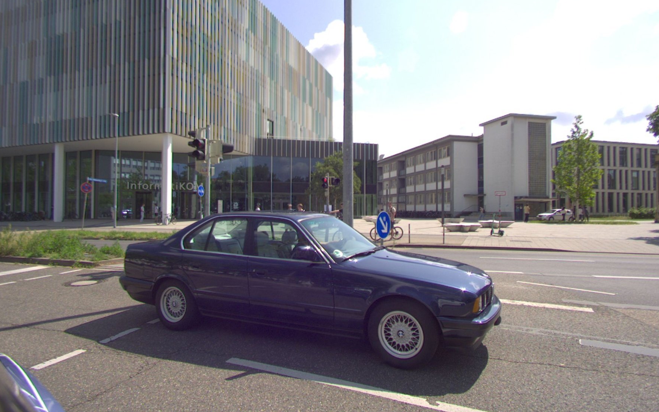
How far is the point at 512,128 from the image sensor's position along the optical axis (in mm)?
46158

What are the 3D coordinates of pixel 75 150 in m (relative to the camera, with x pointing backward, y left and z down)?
(-41.38, 28.73, -6.06)

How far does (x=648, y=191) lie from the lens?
2582 inches

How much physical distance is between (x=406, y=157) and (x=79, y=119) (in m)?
48.1

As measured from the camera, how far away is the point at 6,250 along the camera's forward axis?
10.4 metres

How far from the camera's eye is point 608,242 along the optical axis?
17072 millimetres

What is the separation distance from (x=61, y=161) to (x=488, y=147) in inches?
2009

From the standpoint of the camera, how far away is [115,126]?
34.7 meters

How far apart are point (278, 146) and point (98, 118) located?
65.0 ft

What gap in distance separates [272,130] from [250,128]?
6135mm

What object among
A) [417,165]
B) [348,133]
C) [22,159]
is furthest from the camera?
[417,165]

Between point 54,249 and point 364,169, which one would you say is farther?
point 364,169

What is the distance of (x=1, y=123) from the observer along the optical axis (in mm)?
40692

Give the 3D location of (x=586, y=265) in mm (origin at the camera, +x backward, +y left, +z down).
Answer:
(-10275, -7036, 1584)

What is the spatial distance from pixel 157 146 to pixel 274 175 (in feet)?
46.3

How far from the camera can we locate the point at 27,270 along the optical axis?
8.87 m

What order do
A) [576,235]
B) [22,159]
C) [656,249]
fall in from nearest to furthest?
[656,249], [576,235], [22,159]

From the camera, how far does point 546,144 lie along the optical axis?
47730mm

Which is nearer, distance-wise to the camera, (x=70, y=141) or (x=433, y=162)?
(x=70, y=141)

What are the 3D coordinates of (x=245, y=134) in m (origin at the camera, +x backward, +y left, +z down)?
(-44.78, 10.19, -8.48)

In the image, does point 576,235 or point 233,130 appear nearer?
point 576,235

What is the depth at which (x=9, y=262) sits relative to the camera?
998 cm

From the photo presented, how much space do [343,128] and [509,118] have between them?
4492 cm
